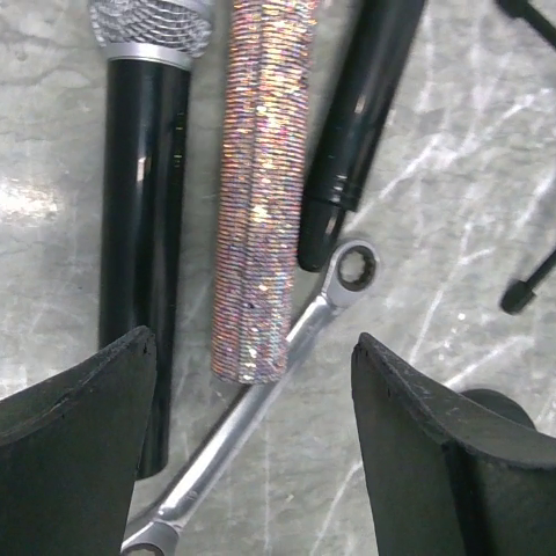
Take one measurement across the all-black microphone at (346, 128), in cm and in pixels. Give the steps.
Physical size ≈ 3.0 cm
Edge pixels: (324, 121), (379, 140)
Size in pixels = √((379 − 324)² + (140 − 121)²) = 58 px
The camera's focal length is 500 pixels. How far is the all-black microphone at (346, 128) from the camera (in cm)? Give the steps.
Depth = focal length × physical size / size in pixels = 500 × 3.0 / 58 = 25.9 cm
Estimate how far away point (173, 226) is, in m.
0.217
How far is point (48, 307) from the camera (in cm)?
24.0
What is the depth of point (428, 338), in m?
0.317
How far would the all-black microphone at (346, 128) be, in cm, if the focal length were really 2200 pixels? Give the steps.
Depth = focal length × physical size / size in pixels = 2200 × 3.0 / 58 = 113.8 cm
